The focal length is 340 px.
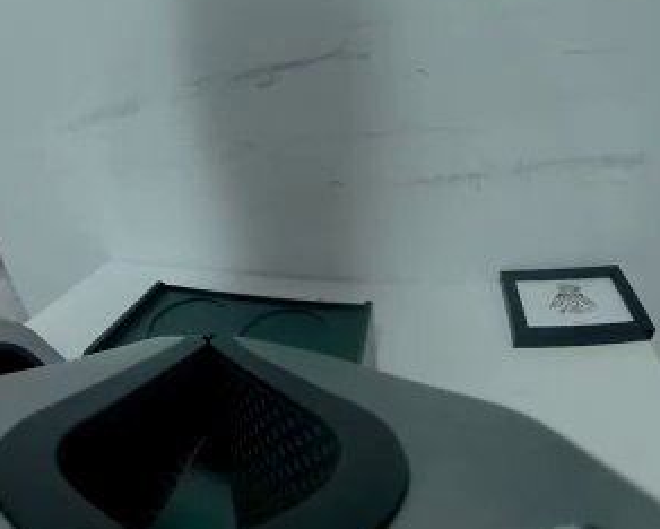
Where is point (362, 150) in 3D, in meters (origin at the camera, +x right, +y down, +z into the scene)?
(0.041, -0.127, 0.385)

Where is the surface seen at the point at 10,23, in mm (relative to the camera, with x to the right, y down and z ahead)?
(-566, -425, 333)

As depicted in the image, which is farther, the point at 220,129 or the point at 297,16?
the point at 220,129

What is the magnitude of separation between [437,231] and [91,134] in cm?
53.9

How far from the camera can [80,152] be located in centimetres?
46.0

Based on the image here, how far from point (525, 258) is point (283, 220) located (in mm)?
304

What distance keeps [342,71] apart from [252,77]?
0.108 metres

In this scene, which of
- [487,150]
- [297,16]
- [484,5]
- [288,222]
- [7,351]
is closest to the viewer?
[7,351]

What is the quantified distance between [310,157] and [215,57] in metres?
0.172

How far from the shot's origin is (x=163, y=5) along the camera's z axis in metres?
0.311

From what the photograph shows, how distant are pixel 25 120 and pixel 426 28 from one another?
2.332ft

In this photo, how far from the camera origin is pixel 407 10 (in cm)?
29.3

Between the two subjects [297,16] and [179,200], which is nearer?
[297,16]

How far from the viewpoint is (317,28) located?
0.315 meters

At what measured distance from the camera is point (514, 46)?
298 millimetres

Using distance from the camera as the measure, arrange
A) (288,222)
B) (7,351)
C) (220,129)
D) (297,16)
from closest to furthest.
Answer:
(7,351) → (297,16) → (220,129) → (288,222)

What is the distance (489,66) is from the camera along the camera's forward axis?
0.314 m

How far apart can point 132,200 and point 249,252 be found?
0.221 metres

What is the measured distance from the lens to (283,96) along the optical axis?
14.28 inches

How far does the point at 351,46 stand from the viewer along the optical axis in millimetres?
322

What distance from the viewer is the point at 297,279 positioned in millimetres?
504

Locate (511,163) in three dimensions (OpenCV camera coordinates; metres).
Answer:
(0.202, -0.098, 0.364)

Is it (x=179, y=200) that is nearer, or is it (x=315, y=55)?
(x=315, y=55)
